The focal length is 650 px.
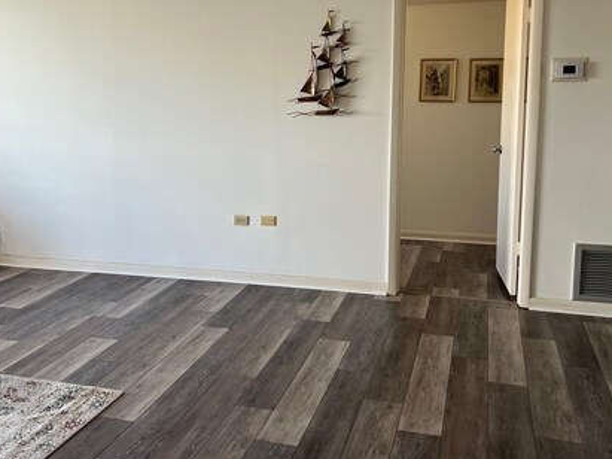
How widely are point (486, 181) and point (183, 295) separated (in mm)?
3333

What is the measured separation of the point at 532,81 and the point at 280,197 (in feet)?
5.96

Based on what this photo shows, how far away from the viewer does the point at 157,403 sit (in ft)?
9.48

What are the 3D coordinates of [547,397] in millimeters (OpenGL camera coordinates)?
(1086, -755, -3096)

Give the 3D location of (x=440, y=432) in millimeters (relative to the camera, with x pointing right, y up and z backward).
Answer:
(536, -820, -2734)

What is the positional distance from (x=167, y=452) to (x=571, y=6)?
136 inches

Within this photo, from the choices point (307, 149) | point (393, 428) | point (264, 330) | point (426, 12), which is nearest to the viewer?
point (393, 428)

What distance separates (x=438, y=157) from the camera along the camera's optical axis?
6466 mm

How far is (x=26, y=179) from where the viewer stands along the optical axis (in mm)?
5063

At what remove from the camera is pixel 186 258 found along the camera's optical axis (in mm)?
4903

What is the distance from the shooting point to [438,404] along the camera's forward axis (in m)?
2.98

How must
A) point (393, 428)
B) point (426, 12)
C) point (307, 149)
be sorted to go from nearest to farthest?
point (393, 428)
point (307, 149)
point (426, 12)

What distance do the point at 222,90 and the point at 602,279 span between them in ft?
9.20

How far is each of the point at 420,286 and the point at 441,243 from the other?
5.30 feet

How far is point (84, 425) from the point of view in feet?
8.75

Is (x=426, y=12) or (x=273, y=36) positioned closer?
(x=273, y=36)

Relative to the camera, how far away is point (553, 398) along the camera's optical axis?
3.08m

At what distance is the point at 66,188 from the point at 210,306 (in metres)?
1.70

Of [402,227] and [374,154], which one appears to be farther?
[402,227]

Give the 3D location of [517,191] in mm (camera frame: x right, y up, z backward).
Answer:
(1405, 260, -4461)

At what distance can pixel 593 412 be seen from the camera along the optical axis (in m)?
2.96

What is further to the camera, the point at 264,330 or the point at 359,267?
the point at 359,267

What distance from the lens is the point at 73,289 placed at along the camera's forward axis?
4592 mm
